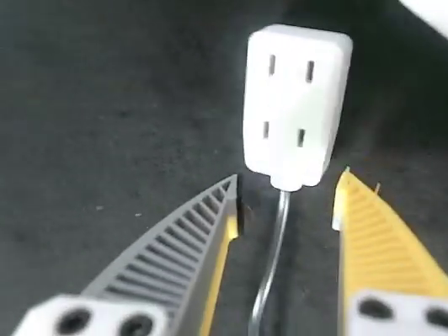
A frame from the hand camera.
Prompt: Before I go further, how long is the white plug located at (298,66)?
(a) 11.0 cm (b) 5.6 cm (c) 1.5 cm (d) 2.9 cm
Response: (b)

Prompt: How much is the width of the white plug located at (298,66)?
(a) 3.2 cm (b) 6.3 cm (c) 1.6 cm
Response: (a)

